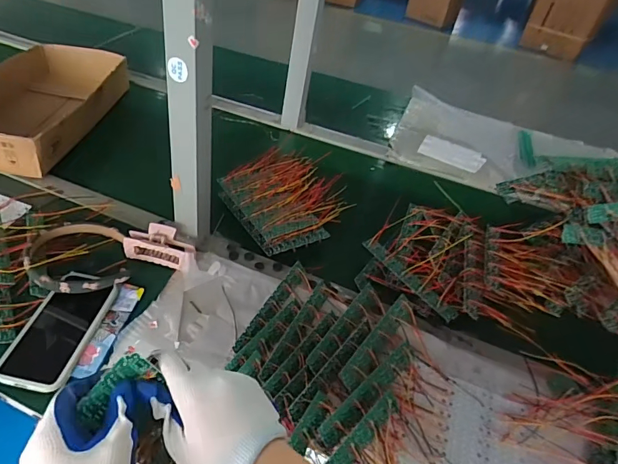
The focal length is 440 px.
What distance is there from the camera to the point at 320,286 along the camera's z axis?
2.078 feet

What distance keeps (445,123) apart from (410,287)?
1.853ft

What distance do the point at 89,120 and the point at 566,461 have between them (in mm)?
940

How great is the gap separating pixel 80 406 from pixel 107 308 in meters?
0.27

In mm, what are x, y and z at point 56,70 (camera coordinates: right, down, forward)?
(-601, -385, 1001)

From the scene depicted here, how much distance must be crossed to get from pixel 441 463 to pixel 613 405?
0.24 m

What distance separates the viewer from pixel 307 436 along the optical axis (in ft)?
1.59

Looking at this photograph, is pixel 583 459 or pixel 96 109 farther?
pixel 96 109

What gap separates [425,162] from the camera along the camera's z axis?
969mm

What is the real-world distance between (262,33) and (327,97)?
0.970ft

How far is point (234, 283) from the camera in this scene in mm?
638

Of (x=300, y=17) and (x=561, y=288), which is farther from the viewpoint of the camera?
(x=300, y=17)

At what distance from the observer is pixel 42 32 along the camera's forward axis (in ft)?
6.74

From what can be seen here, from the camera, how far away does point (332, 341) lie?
572mm

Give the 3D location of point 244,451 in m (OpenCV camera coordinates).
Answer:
(-0.046, 0.155, 0.309)

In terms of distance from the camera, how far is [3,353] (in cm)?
49.1

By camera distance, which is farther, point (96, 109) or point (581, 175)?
point (96, 109)

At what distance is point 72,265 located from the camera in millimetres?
616

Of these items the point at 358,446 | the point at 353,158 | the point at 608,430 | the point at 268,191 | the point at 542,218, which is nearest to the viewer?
the point at 358,446

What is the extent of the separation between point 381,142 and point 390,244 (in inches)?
13.76

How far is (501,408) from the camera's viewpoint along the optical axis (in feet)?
1.85

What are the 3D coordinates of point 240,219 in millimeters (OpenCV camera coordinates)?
(-114, -20, 723)

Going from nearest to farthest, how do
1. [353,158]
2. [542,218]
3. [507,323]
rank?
[507,323]
[542,218]
[353,158]
